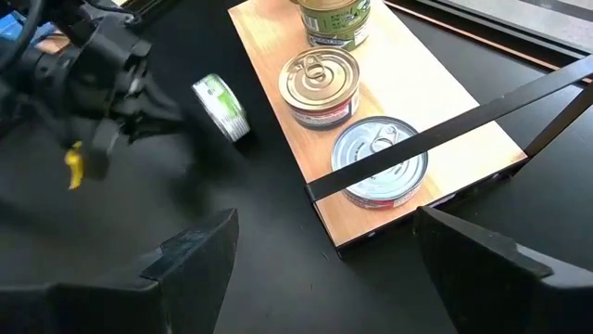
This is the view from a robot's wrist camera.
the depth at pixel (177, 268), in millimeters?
About 64 mm.
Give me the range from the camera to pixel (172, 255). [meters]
About 0.069 m.
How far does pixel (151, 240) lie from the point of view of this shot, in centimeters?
About 37.4 cm.
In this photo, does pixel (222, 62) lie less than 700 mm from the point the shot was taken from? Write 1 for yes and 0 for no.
1
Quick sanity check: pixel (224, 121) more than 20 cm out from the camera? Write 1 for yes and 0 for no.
1
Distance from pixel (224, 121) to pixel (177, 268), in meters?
About 0.296 m.
